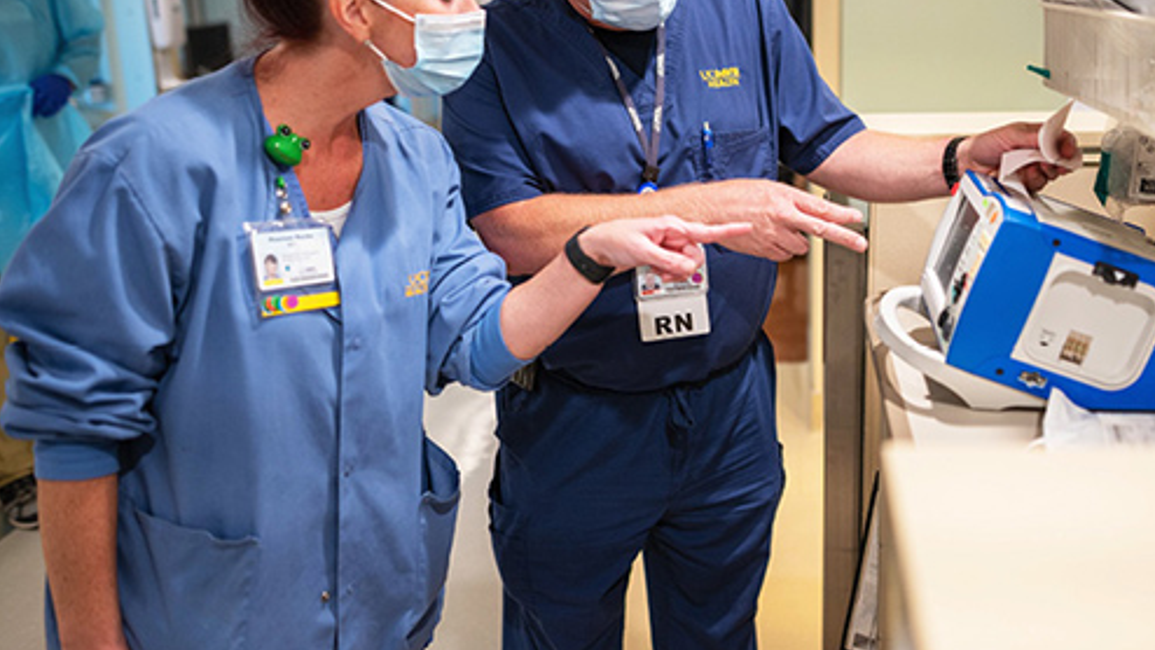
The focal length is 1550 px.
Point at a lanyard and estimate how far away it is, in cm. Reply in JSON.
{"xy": [634, 111], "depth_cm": 204.1}
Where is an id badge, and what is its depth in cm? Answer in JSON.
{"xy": [293, 265], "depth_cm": 165.6}
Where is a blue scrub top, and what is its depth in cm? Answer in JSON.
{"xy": [602, 153], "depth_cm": 202.9}
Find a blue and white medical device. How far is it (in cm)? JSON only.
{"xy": [1093, 319], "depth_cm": 173.0}
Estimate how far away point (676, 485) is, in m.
2.070
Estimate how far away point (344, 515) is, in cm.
171.0
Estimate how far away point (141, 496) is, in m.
1.676
